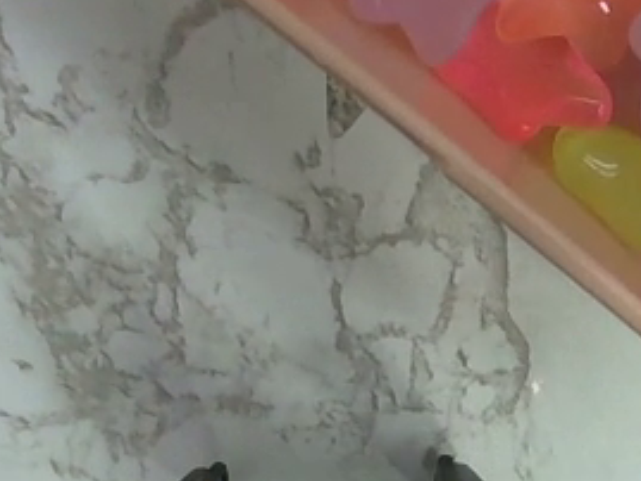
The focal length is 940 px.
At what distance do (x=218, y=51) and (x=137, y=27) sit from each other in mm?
11

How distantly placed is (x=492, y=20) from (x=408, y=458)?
2.83 inches

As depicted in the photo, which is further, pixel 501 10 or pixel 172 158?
pixel 172 158

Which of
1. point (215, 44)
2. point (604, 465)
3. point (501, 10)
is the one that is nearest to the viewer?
point (501, 10)

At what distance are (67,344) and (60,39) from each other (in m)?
0.045

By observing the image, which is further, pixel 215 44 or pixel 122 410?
pixel 122 410

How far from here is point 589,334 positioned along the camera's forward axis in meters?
0.136

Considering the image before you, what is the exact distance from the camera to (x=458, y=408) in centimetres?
14.2

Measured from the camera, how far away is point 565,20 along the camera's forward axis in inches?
4.13

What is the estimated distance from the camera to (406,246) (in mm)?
133

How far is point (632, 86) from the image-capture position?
0.106 m

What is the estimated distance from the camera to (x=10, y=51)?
12.7cm

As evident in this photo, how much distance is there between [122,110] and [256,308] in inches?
1.31

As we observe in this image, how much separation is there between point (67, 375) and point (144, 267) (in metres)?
0.023

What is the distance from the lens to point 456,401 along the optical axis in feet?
0.466

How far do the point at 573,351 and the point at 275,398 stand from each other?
0.046m

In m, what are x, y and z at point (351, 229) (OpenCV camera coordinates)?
(0.004, -0.001, 0.133)

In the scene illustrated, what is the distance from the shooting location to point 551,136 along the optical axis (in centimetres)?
10.7

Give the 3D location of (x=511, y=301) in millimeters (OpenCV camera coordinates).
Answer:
(28, 9, 135)

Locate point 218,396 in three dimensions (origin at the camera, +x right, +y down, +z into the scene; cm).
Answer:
(-1.6, 2.4, 14.4)

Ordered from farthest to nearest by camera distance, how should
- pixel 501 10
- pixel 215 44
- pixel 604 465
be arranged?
pixel 604 465, pixel 215 44, pixel 501 10

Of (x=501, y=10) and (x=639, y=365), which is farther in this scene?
(x=639, y=365)

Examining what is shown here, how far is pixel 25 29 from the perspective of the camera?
0.411 ft
